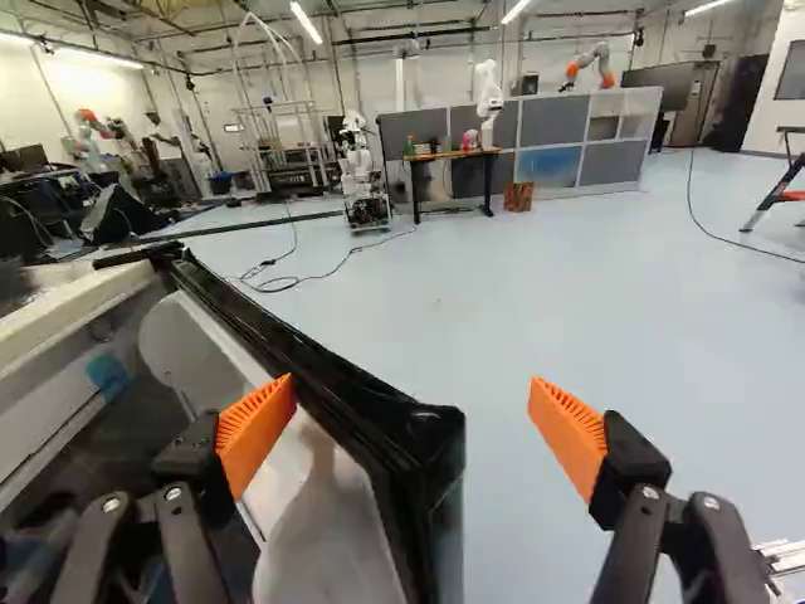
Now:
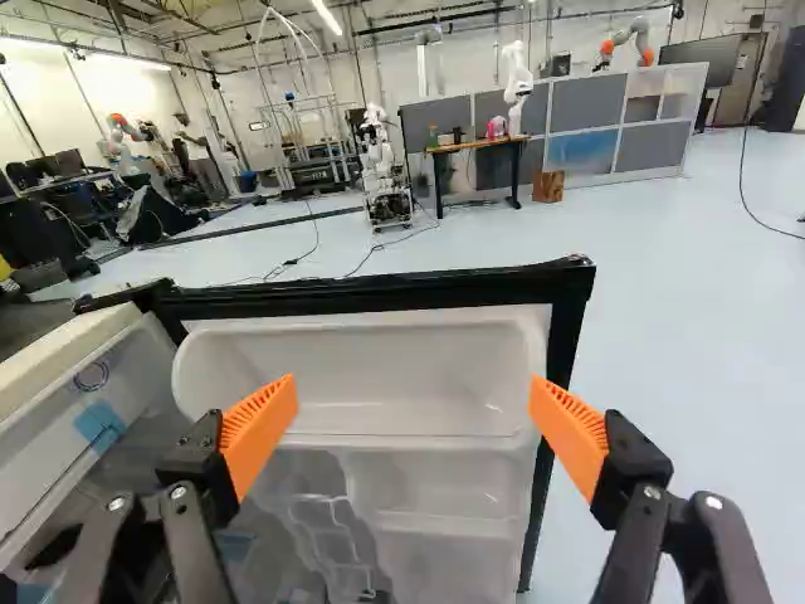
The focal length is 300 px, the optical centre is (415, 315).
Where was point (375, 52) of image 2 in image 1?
[354, 62]
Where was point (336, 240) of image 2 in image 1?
[314, 243]
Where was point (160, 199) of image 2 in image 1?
[129, 198]
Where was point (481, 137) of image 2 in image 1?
[456, 148]
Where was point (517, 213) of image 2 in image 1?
[490, 221]
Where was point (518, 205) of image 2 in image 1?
[491, 213]
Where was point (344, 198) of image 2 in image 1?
[322, 202]
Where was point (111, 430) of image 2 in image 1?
[117, 382]
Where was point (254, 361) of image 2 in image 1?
hidden
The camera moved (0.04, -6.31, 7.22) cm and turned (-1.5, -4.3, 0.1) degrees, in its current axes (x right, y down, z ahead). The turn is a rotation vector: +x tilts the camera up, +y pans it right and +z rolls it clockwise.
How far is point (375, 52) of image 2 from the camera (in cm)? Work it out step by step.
In image 1: (354, 62)
Lens distortion: small
Without the rotation = (354, 62) rotated by (1.5, 4.3, -0.1) degrees = (376, 52)
Shift in x = 376 - 375 = 1 px, too small to triangulate
Estimated depth: about 660.6 cm
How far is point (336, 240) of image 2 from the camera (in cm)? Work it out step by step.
In image 1: (314, 243)
Lens distortion: small
Without the rotation = (314, 243) rotated by (1.5, 4.3, -0.1) degrees = (338, 236)
Shift in y = 236 - 240 = -4 px, too small to triangulate
Estimated depth: about 326.2 cm
